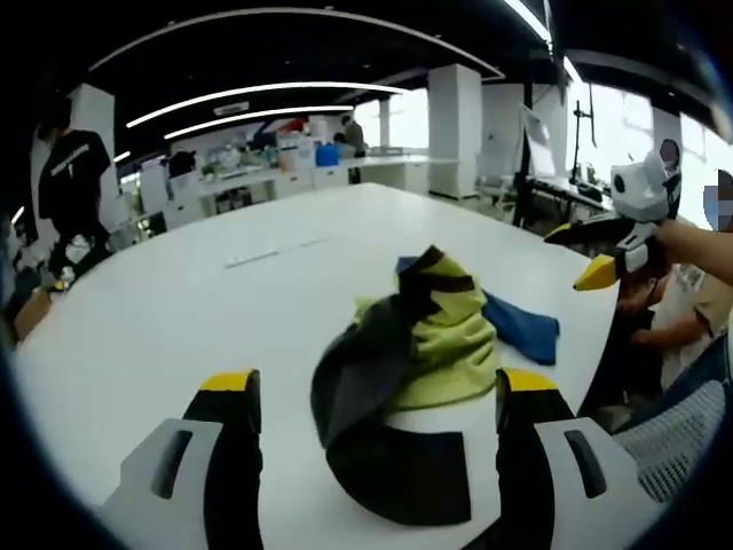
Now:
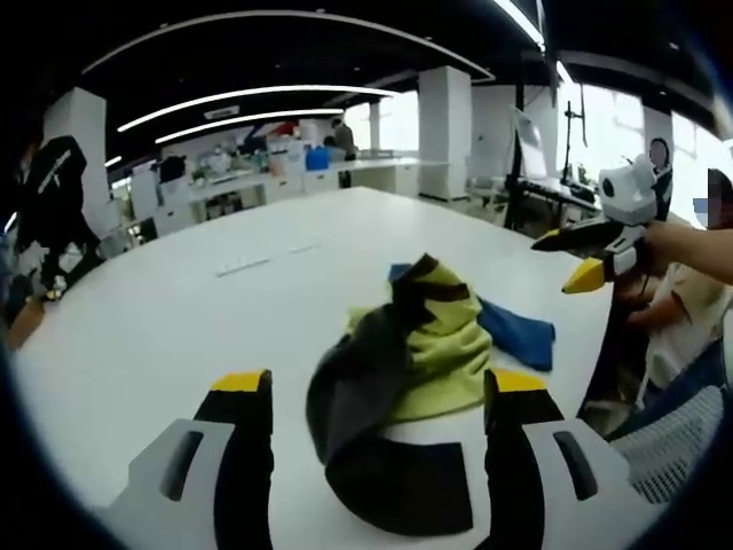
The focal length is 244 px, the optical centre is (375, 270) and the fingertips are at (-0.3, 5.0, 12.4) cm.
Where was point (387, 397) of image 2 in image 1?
[391, 384]
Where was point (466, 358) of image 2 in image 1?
[470, 348]
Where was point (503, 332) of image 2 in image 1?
[508, 327]
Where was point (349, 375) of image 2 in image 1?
[355, 362]
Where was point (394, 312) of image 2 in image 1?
[400, 302]
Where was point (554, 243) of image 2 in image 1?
[566, 237]
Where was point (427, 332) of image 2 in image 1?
[432, 323]
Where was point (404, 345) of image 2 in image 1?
[409, 335]
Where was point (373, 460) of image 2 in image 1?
[377, 446]
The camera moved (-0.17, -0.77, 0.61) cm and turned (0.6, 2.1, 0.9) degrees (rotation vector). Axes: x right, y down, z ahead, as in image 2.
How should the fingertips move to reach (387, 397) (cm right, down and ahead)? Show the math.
Same point in image 1: (391, 384)
Lens distortion: too large to triangulate
Estimated depth ≈ 18.0 cm
Right of the camera ≈ 1.0 cm
Down from the camera ≈ 10.4 cm
Offset = (right, down, depth) − fingertips = (1.0, 10.4, 18.0) − (-0.3, 5.0, 12.4) = (1.3, 5.4, 5.6) cm
Would closing now pinch that exact spot? no
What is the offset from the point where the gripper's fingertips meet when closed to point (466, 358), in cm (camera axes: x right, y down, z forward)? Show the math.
Same point in image 1: (470, 348)
Lens distortion: small
Corrected for the turn = (470, 348) rotated by (-0.6, -2.1, -0.9) degrees = (461, 348)
Disparity in y = 348 − 358 = -10 px
Pixels from centre = 348 − 270 = 78 px
Depth = (focal length × move down − pixels from centre × move ahead) ÷ disparity = (244 × (-0.77) − 78 × 0.61) ÷ (-10) = (-187.88 − 47.58) ÷ (-10) = -235.46 ÷ (-10) = 23.5 cm
Right of the camera ≈ 9.7 cm
Down from the camera ≈ 9.4 cm
Offset = (right, down, depth) − fingertips = (9.7, 9.4, 23.5) − (-0.3, 5.0, 12.4) = (10.0, 4.4, 11.1) cm
Would closing now pinch that exact spot? no
